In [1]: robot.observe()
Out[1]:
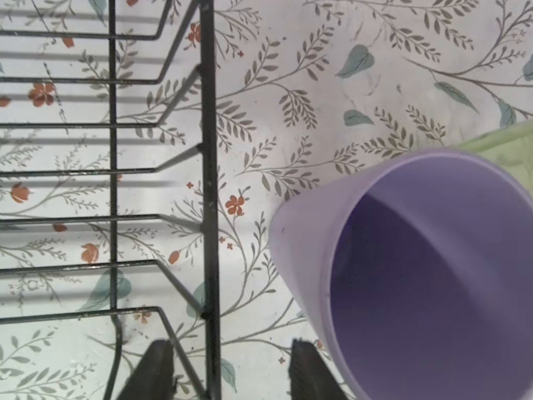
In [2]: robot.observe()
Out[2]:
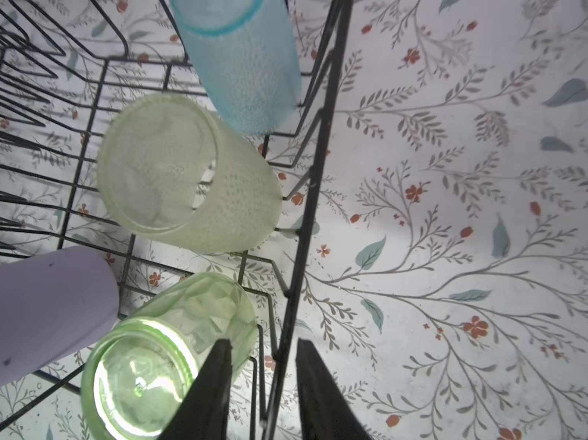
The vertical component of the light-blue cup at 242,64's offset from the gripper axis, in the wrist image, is 10 cm up.
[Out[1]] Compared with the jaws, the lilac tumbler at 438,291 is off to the right.
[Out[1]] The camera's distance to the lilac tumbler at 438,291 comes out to 17 cm.
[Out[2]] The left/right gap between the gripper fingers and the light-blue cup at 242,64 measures 1 cm left.
